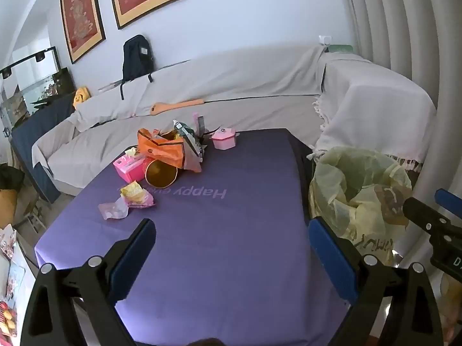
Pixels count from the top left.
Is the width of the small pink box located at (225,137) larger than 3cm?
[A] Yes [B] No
[A]
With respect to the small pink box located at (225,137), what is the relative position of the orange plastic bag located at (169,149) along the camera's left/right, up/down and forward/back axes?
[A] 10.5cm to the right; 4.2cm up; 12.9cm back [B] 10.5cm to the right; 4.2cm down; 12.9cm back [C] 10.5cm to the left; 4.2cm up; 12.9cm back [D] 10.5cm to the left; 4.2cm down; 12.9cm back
[D]
